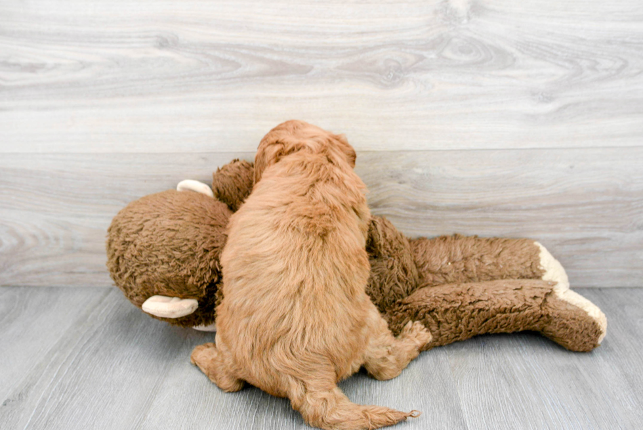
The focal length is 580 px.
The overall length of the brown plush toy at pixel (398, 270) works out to 0.550 meters.
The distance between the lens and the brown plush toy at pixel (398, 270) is 0.661 meters.
